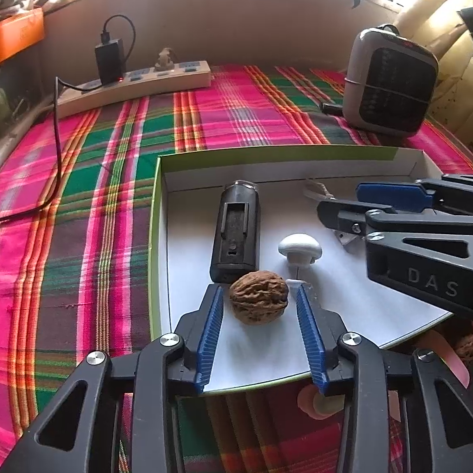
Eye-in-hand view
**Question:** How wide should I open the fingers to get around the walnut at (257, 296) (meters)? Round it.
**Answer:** 0.03 meters

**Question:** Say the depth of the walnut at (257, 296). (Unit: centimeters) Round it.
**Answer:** 12 centimeters

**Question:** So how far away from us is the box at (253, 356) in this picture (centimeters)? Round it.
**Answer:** 12 centimeters

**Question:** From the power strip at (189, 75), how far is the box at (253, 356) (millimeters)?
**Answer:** 353 millimeters

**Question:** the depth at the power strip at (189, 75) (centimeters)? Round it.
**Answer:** 31 centimeters

